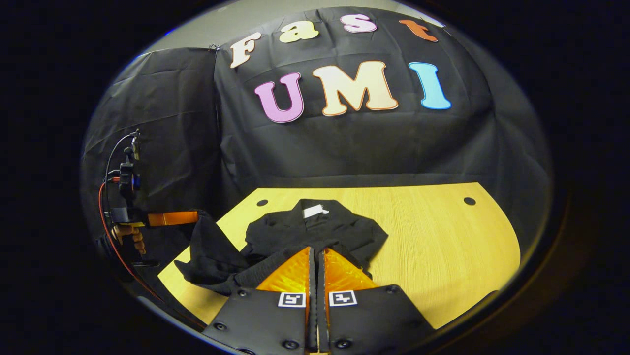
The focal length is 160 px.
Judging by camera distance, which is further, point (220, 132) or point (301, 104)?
point (220, 132)

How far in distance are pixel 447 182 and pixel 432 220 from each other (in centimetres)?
51.8

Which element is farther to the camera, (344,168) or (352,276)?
(344,168)

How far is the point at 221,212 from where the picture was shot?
37.96 inches

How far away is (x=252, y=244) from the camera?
1.381 ft

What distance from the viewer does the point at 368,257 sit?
0.31 m

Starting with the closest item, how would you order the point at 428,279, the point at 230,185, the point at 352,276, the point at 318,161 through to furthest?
the point at 352,276 < the point at 428,279 < the point at 318,161 < the point at 230,185

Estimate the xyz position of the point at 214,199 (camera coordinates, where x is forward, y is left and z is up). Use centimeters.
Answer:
(91.0, 62.5, -4.8)

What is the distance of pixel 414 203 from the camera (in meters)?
0.47

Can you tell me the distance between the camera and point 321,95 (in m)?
0.66

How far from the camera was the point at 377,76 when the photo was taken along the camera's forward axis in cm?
51.6

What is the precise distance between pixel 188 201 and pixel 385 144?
1124 millimetres

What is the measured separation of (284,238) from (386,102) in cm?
75.5

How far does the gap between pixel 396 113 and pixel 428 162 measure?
319mm

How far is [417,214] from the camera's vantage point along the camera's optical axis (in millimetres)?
417

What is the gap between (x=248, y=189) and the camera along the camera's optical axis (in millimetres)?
1081

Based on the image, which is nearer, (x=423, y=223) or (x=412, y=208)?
(x=423, y=223)

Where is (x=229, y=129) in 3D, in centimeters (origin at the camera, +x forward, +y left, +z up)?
(88.0, 53.4, 46.9)

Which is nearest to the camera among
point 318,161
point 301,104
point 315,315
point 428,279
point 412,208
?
point 315,315

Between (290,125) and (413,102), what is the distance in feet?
2.10

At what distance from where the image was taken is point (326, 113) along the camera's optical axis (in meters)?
0.70

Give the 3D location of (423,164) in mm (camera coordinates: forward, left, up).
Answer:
(675, -567, 167)

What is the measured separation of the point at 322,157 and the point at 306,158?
89mm
